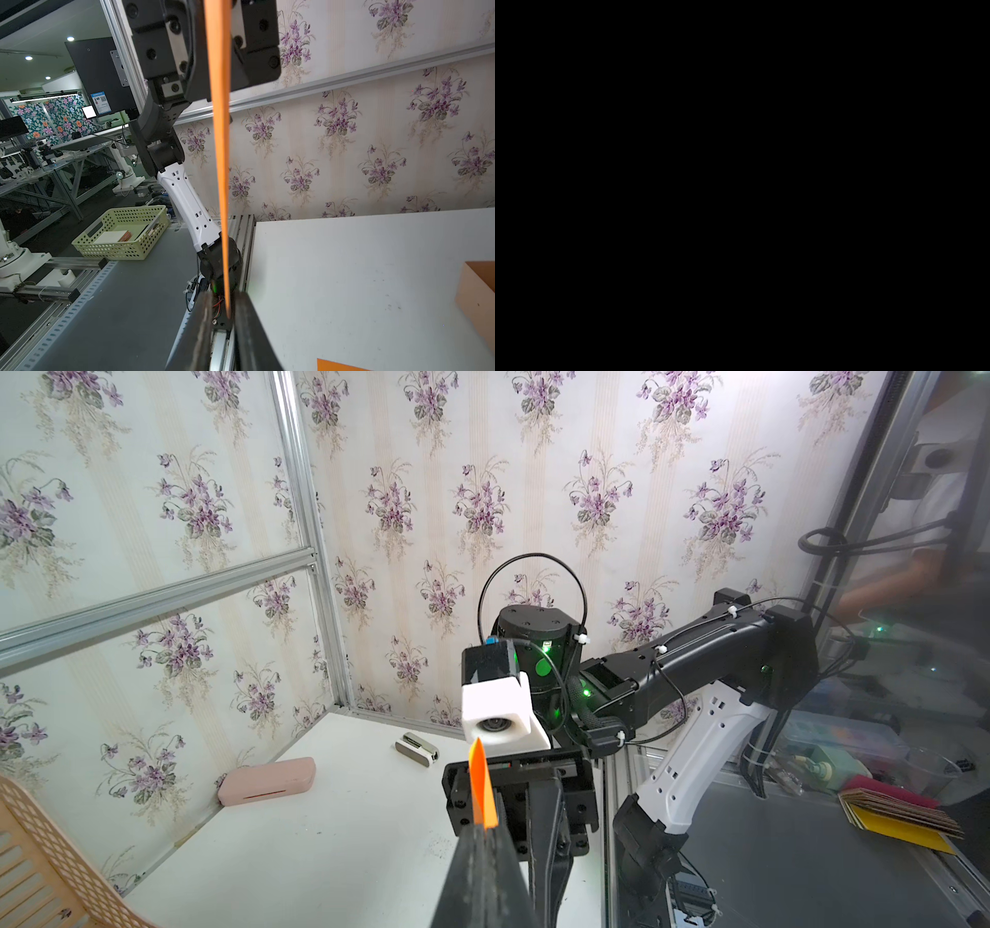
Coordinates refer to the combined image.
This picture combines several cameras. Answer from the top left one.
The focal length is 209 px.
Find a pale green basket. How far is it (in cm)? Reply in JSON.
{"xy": [99, 247], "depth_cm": 73.8}
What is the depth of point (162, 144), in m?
0.488
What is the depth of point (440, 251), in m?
0.491
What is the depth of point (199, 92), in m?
0.141
